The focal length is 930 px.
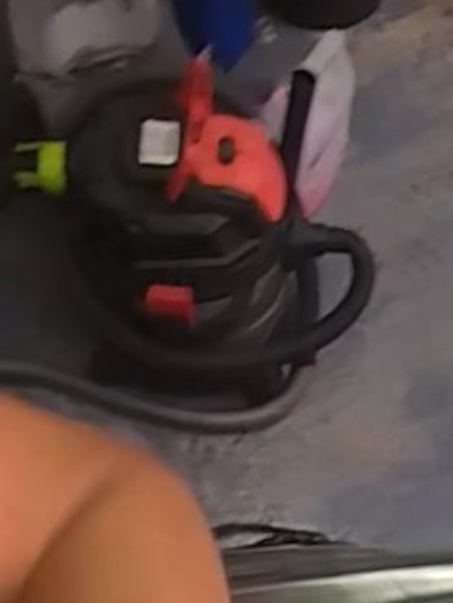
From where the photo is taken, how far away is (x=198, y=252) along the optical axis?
1201 millimetres

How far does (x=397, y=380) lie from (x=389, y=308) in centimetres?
19.1

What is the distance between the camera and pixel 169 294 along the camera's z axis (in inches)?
47.96

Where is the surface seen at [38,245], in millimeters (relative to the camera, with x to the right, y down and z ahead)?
(-272, -76, 1418)

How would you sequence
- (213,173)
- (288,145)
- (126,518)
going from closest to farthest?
(126,518) → (213,173) → (288,145)

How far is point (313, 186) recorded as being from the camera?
1.592m

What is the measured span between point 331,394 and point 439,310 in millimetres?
295

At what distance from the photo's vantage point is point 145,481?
0.988 feet

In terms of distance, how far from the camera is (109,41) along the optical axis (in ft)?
5.527

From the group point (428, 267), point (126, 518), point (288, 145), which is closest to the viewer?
point (126, 518)

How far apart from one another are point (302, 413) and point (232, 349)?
0.192 meters

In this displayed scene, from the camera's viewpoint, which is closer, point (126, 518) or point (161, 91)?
point (126, 518)

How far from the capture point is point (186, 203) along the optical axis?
46.78 inches

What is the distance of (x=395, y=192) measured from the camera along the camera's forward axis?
1.704m

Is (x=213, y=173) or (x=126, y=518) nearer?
(x=126, y=518)

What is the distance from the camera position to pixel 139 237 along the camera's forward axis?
1.210 m

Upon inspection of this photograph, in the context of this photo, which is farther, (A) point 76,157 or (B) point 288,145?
(B) point 288,145

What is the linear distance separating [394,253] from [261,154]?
1.594ft

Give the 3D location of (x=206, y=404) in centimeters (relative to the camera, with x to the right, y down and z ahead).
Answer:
(-3.0, 16.0, 144.4)

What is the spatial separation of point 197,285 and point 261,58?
629mm

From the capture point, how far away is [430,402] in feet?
4.912

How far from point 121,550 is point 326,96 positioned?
1317 millimetres

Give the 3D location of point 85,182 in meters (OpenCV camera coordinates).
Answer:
(-0.172, -0.142, 1.211)
